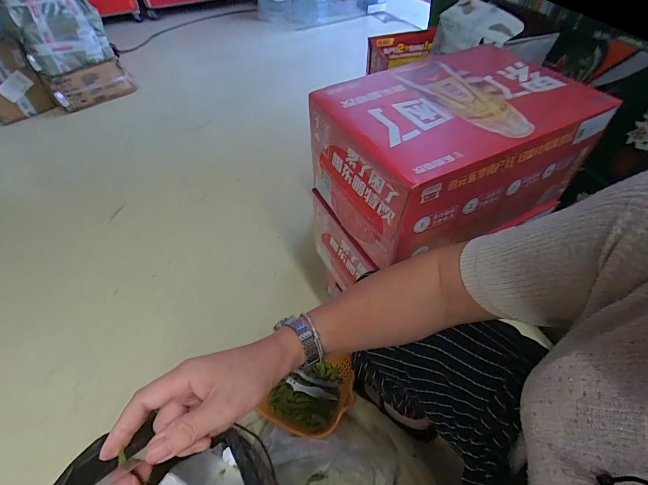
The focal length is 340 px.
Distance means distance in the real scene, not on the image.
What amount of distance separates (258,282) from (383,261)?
1.865 ft

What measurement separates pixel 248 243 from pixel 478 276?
0.83 meters

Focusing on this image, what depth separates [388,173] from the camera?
0.42 metres

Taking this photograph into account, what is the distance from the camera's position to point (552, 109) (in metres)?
0.48

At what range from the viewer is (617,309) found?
0.23 m

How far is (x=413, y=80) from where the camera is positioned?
21.50 inches

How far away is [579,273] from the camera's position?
254 mm

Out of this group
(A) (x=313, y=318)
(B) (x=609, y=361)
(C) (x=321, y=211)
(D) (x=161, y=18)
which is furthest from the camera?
(D) (x=161, y=18)

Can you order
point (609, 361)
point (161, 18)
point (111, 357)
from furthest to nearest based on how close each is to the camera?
point (161, 18)
point (111, 357)
point (609, 361)

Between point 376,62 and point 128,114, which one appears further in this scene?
point 128,114

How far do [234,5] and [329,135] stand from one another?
2.13 metres

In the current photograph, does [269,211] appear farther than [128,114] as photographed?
No

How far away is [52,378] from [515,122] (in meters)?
1.15

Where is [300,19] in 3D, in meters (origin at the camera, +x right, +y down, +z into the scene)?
(-0.147, -1.380, 2.073)

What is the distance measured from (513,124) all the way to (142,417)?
0.54m

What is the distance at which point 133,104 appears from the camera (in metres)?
1.61

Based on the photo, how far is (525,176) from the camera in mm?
486

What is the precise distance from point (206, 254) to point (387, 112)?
2.377 ft

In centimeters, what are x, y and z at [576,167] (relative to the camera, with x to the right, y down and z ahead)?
(41.6, -12.3, 55.1)

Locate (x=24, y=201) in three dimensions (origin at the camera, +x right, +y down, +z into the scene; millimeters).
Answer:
(-1034, -141, 1159)

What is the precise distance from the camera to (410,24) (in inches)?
82.06

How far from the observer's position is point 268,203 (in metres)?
1.13
